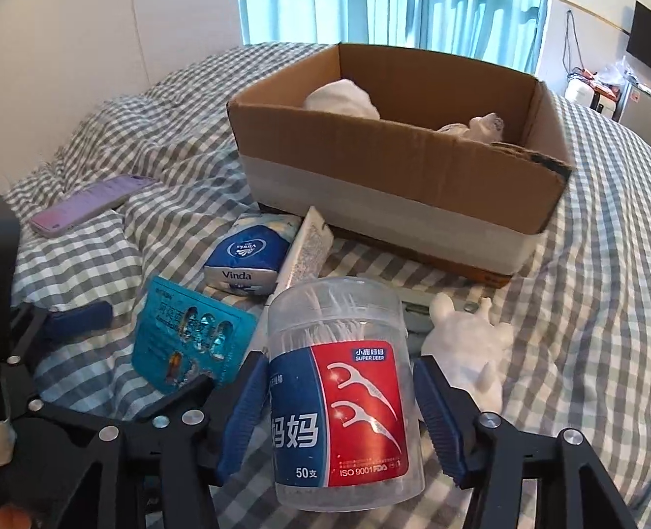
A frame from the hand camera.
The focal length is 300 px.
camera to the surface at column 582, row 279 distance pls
Roughly 17.9 cm.

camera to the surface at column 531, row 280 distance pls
Roughly 19.7 cm.

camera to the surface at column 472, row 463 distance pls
Roughly 5.8 cm.

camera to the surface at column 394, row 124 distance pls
Roughly 14.0 cm.

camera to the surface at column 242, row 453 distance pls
Roughly 7.7 cm.

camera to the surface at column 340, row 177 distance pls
Roughly 18.3 cm.

